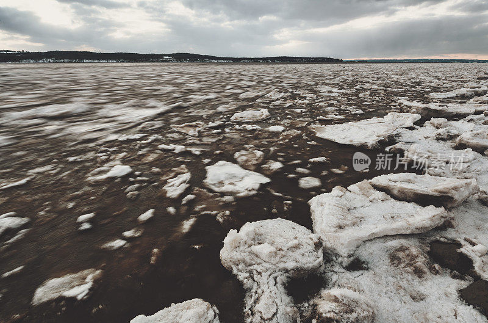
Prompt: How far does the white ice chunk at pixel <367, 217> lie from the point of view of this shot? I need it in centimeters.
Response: 223.9

